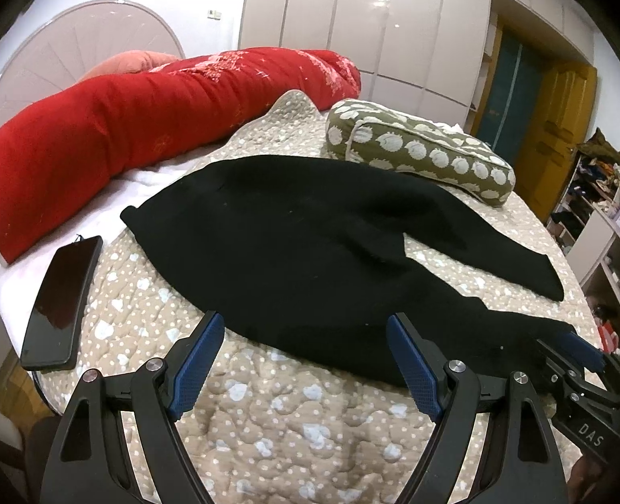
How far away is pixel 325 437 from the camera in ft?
0.385

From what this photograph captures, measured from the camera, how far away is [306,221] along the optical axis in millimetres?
234

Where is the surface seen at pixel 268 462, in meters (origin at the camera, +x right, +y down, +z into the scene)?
(-0.023, 0.121, 0.102)

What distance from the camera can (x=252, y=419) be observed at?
0.120 meters

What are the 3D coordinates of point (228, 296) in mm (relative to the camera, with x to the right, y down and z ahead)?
(-61, 33, 176)

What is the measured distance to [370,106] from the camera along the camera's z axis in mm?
406

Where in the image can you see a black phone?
[60, 304]

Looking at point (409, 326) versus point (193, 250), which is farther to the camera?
point (193, 250)

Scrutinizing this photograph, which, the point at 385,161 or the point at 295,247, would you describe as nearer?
the point at 295,247

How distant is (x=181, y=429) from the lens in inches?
4.12

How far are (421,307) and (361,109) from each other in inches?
13.71

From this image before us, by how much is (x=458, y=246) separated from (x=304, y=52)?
75.2 centimetres

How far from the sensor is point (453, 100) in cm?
152.1

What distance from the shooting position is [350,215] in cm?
24.2

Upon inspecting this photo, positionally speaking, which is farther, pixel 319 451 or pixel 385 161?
pixel 385 161

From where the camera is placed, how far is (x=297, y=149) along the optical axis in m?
0.455

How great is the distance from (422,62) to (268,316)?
2206 millimetres

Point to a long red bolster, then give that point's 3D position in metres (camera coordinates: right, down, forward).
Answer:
[148, 112], at (-0.231, -0.202, 0.257)

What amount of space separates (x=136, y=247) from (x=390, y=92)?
84.12 inches
